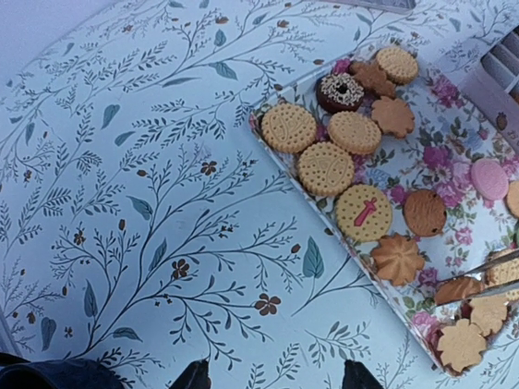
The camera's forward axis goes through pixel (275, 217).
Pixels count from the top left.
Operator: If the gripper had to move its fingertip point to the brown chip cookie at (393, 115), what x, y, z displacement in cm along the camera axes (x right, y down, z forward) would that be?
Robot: 10.9, -14.5, 17.2
